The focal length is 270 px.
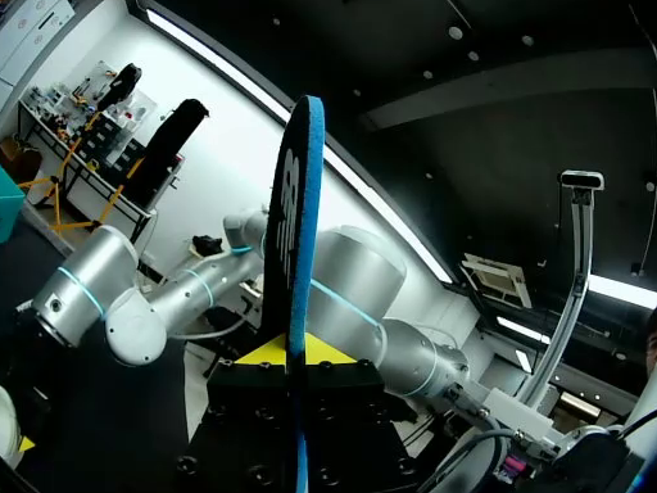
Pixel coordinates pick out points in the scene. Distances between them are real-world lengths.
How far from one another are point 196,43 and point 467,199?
155.23 inches

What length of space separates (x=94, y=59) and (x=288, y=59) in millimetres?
2565

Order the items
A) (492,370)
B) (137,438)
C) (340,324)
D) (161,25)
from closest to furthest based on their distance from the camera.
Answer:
(340,324)
(137,438)
(161,25)
(492,370)

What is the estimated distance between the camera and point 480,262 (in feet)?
10.713

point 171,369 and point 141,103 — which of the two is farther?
point 141,103

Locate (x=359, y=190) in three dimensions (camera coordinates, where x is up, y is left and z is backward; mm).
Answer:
(728, -421, -3505)

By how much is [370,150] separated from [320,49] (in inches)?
55.81

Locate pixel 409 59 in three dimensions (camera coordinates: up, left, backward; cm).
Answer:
(174.3, -83.4, -205.3)

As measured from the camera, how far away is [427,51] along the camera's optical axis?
6.041 ft

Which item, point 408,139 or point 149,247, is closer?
point 149,247

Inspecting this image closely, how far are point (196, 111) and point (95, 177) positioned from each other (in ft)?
4.006

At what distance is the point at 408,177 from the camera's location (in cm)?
356.0

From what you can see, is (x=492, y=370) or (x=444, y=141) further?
(x=492, y=370)

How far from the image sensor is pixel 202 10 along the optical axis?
6.499 feet

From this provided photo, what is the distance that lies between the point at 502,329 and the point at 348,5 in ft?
19.172

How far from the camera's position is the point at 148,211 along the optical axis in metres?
2.212

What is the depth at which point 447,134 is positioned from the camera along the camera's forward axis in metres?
2.674

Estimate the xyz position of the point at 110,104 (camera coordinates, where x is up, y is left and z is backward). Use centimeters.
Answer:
(128.3, 194.5, -161.1)

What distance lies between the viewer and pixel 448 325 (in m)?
4.512

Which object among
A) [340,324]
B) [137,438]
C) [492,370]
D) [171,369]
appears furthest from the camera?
[492,370]

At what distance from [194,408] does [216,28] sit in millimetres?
3732

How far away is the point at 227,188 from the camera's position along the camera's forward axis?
2905mm

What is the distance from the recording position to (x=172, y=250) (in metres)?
2.694
